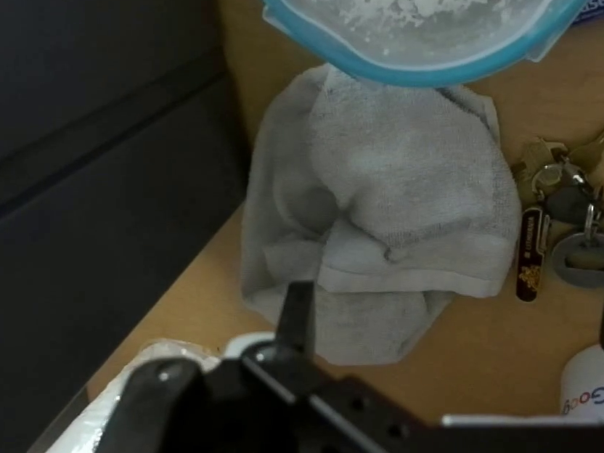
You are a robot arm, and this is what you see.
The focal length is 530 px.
Would the spot at (215,345) be farther from the viewpoint than the spot at (541,444)?
Answer: Yes.
Which has the lower depth value, the spot at (329,53) or the spot at (154,401)?
Answer: The spot at (154,401), by the look of it.
Of the spot at (528,357) and the spot at (291,54), which has the smaller depth?
Answer: Should be the spot at (291,54).
